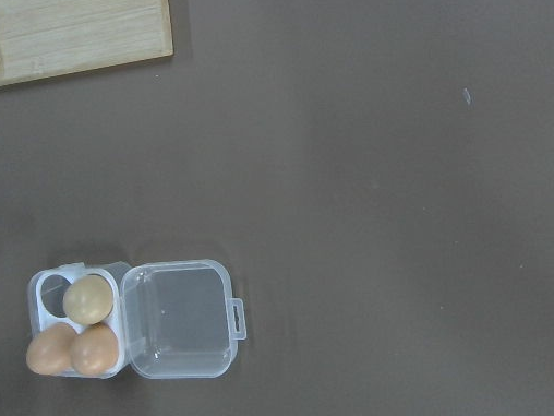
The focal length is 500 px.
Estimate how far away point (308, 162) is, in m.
0.437
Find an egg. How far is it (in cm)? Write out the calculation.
Pixel: (89, 296)
Edges: (88, 275), (88, 323)
Apparent size = 323 - 275 = 48 px
Real size ≈ 4.1 cm
Distance from the camera = focal length * real size / apparent size = 500 * 4.1 / 48 = 42.7 cm
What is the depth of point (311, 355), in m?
0.442
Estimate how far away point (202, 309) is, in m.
0.469
